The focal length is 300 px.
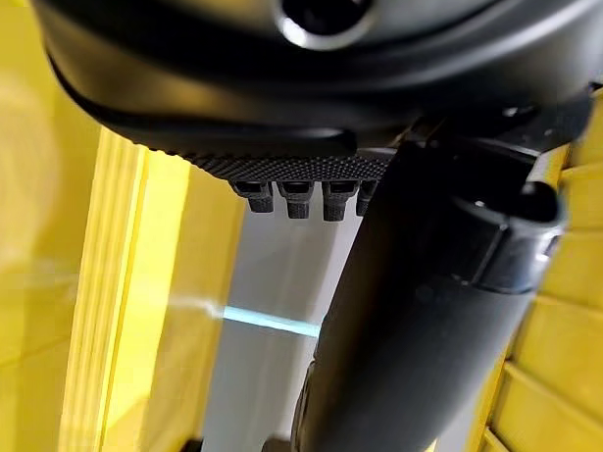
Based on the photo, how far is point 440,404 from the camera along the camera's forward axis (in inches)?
2.67

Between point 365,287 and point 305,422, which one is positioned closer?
point 365,287

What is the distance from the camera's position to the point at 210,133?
65mm

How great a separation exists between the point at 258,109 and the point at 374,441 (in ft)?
0.291

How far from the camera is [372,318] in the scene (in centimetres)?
6.6

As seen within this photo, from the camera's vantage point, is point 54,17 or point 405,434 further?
point 405,434

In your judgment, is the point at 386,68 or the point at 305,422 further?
the point at 305,422

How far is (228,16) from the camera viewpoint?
47 millimetres

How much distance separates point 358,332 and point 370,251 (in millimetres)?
20

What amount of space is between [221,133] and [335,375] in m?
0.065

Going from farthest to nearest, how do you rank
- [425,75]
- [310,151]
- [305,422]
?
[305,422] > [310,151] > [425,75]

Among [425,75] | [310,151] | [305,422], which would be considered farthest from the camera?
[305,422]

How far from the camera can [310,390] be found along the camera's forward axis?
0.299 ft

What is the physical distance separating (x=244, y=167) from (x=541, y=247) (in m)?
0.076

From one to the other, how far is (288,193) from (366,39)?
9.9cm

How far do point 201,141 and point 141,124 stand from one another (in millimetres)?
12

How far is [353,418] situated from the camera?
0.077m

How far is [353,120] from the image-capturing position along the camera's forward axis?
57 mm

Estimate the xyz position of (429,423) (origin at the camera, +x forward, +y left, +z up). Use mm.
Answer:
(71, -33, -50)

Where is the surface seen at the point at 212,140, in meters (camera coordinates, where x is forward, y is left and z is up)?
(0.067, 0.019, 0.018)

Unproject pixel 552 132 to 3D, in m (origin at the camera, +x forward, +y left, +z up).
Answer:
(0.051, -0.045, 0.016)

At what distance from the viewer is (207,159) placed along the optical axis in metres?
0.083

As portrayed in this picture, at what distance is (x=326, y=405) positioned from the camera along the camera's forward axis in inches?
3.19
